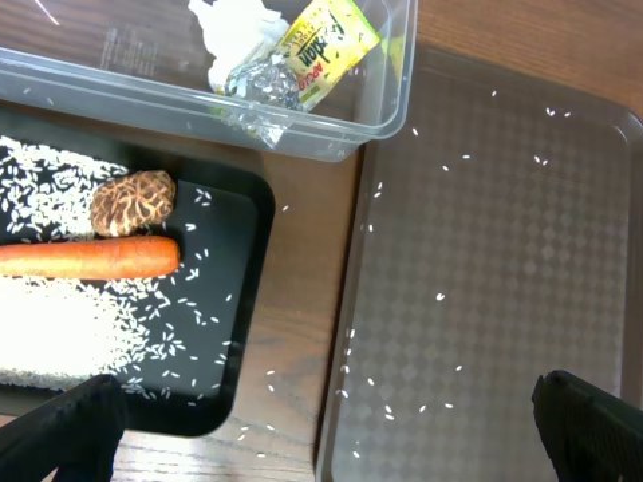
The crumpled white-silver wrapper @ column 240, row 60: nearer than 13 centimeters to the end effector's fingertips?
nope
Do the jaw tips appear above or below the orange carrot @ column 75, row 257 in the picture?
below
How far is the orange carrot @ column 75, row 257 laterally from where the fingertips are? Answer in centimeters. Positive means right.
-17.4
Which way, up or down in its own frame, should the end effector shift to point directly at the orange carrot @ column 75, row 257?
down
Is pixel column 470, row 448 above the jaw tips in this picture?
nope
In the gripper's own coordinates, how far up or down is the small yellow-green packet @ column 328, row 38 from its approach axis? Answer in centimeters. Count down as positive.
-6.6
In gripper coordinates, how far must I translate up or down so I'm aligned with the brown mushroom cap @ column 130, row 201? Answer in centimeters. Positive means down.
3.6
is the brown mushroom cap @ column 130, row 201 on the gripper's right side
nope
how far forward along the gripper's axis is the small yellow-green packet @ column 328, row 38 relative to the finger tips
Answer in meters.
0.297
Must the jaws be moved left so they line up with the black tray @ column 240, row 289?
yep
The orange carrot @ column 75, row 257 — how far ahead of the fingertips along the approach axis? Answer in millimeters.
188
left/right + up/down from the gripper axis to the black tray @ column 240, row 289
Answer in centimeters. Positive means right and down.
(-7.0, 10.9)
